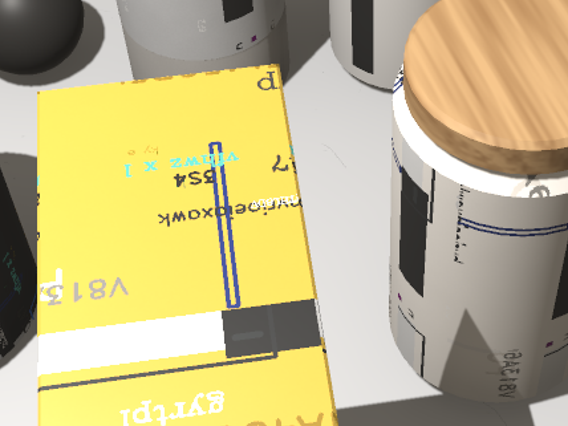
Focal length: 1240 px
Of the pair the jar at pixel column 508, row 183 and the ball at pixel column 21, row 13, the one farther out is the ball.
Of the pair the point at column 114, row 329 and the point at column 560, row 301, the one farther out is the point at column 560, row 301.
Of the pair the point at column 232, row 84 and the point at column 384, row 398, the one farther out is the point at column 384, row 398.
Of the pair the point at column 438, row 149 and the point at column 29, row 226, the one farther out is the point at column 29, row 226.
